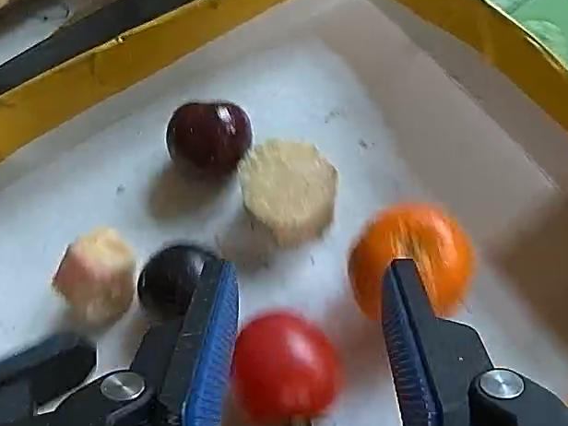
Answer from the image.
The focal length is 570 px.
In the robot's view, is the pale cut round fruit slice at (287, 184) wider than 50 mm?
No

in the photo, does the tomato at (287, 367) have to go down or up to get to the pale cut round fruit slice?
Up

